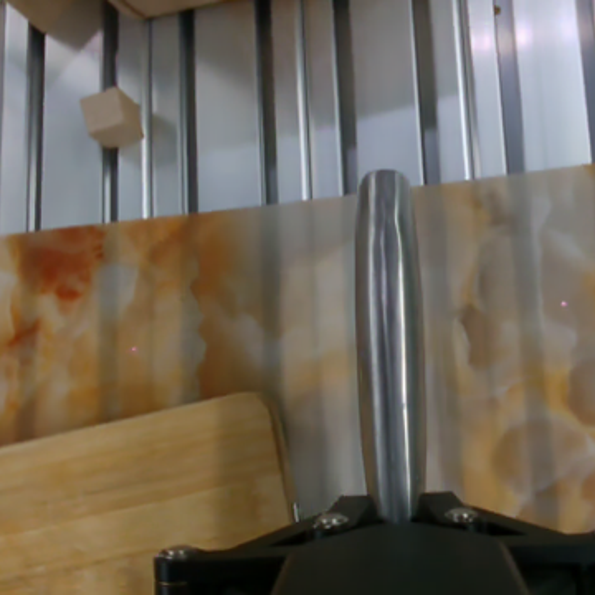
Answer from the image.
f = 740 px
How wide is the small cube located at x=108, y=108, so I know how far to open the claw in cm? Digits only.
2.5

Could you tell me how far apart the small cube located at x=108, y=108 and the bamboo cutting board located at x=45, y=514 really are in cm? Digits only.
19.0

